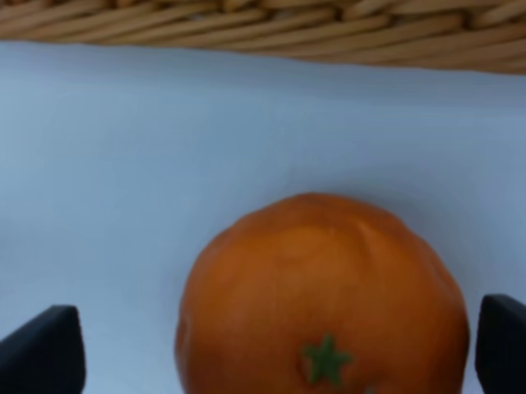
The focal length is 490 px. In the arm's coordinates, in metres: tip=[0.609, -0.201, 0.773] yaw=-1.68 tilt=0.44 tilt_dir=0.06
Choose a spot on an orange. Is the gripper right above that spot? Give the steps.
Orange: at (321, 287)
Going straight down, the gripper lands at: (281, 326)
Error right in the image ≈ 0.010 m
Error up in the image ≈ 0.010 m
Image right, in the arm's axes = (cos(yaw), sin(yaw)) = (cos(-1.68), sin(-1.68)) = (-0.109, -0.994)
Image up, in the arm's axes = (-sin(yaw), cos(yaw)) = (0.994, -0.109)
Move = error right · image right + error up · image up = 0.010 · (-0.109, -0.994) + 0.010 · (0.994, -0.109) = (0.009, -0.011) m
Goal = tip + move = (0.609, -0.201) + (0.009, -0.011) = (0.618, -0.212) m
Length of the move = √(0.009² + (-0.011)²) = 0.014 m
Lined up (within 0.02 m)? 0.014 < 0.02, so yes
